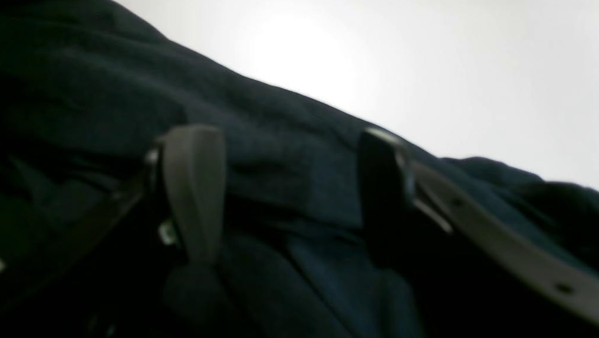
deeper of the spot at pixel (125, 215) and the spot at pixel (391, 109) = the spot at pixel (391, 109)
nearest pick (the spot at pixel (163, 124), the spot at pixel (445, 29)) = the spot at pixel (163, 124)
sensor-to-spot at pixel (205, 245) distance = 3 inches
